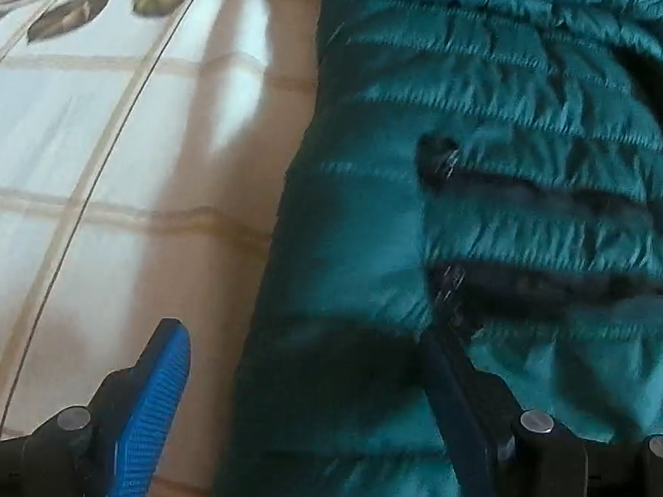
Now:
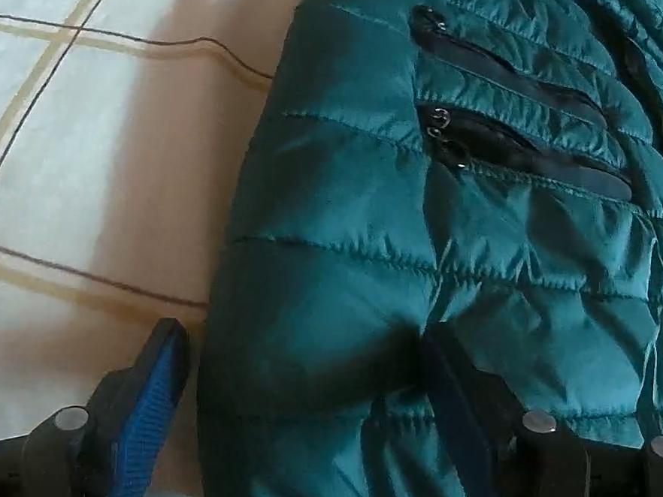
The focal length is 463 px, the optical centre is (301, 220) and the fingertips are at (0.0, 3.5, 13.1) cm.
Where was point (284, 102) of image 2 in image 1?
[273, 301]
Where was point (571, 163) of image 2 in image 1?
[606, 295]
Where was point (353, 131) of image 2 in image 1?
[348, 324]
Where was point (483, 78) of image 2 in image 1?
[504, 211]
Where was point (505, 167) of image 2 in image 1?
[527, 321]
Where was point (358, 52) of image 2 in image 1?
[355, 223]
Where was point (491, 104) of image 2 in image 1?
[514, 243]
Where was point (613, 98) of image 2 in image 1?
[658, 184]
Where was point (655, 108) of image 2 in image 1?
out of view
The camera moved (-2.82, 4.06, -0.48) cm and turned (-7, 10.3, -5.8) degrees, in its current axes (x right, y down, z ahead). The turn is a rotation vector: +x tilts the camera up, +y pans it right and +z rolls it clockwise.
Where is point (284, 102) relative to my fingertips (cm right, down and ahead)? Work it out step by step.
In image 1: (273, 301)
Lens distortion: small
With the camera's turn undone = (273, 301) rotated by (7, -10.3, 5.8) degrees = (183, 238)
Disparity in y = 238 - 102 = 136 px
Pixels from centre = 238 - 220 = 18 px
Depth = (focal length * move down - pixels from centre * move ahead) / disparity = (463 * 4.06 - 18 * (-0.48)) / 136 = (1879.78 - (-8.64)) / 136 = 1888.42 / 136 = 13.9 cm
Right of the camera = (x - centre x) * depth / focal length = (284 - 301) * 13.9 / 463 = -0.5 cm
Down from the camera = (y - centre y) * depth / focal length = (102 - 220) * 13.9 / 463 = -3.5 cm
From the fingertips = (right, down, depth) - fingertips = (-0.5, -3.5, 13.9) - (0.0, 3.5, 13.1) = (-0.5, -7.0, 0.8) cm
Between the fingers? no
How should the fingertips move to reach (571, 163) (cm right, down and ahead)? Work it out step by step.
In image 1: (606, 295)
Lens distortion: too large to triangulate
Depth by eye ~ 16.2 cm
Right of the camera ~ 10.8 cm
Down from the camera ~ -2.3 cm
From the fingertips = (right, down, depth) - fingertips = (10.8, -2.3, 16.2) - (0.0, 3.5, 13.1) = (10.8, -5.8, 3.1) cm
Between the fingers? no
